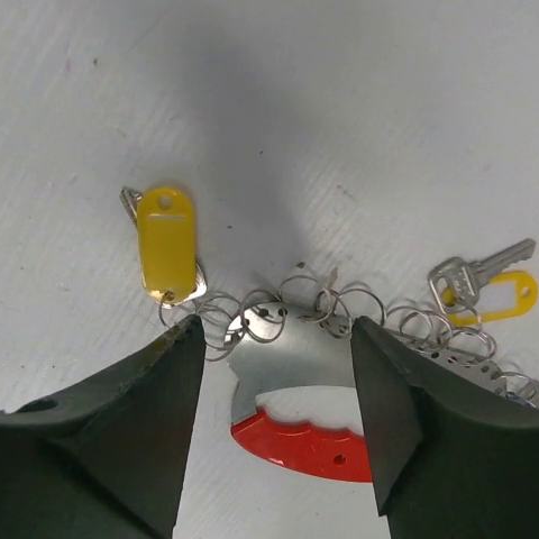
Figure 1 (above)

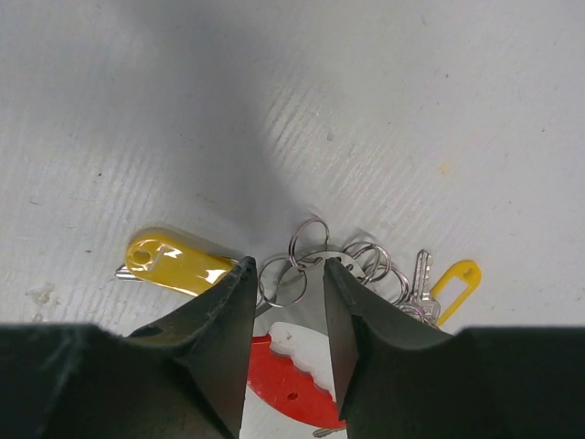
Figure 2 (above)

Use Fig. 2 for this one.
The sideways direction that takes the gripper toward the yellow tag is right.
